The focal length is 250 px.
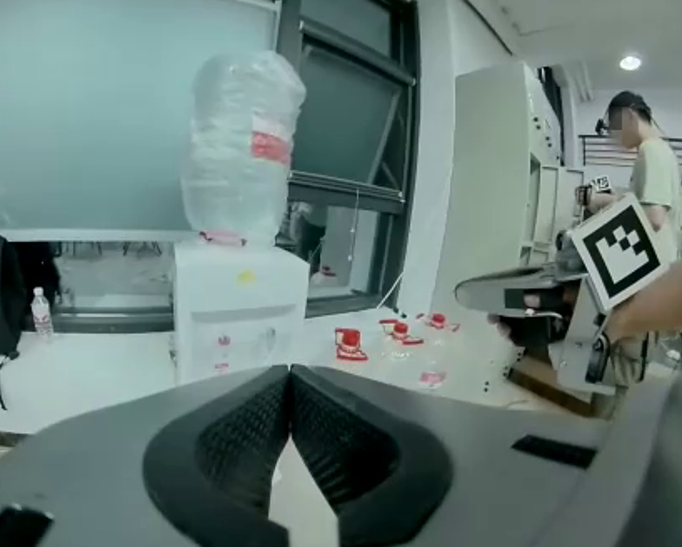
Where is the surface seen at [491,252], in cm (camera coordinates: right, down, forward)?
(75.4, -8.7, 122.2)

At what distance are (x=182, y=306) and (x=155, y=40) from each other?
1112 millimetres

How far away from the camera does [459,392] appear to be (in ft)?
4.44

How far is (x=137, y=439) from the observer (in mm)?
49

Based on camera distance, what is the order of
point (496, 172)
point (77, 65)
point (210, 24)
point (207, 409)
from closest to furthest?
point (207, 409) → point (77, 65) → point (210, 24) → point (496, 172)

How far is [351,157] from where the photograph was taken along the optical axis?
138.3cm

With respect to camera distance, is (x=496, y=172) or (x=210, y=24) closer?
(x=210, y=24)

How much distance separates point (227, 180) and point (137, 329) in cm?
84.9

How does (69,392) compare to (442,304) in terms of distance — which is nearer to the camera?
(69,392)

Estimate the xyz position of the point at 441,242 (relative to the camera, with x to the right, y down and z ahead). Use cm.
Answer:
(56.9, -16.4, 142.4)

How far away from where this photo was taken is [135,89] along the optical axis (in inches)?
24.23

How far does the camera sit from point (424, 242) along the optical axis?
4.943 ft

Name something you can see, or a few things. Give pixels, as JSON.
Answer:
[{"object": "clear bottle", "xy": [242, 145]}]

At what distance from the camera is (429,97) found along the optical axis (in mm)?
1343

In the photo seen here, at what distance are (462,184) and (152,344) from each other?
5.483 ft

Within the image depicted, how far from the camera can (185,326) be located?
44.6 cm

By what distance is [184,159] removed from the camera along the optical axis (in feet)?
1.47

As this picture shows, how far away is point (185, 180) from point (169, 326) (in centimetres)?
75.2
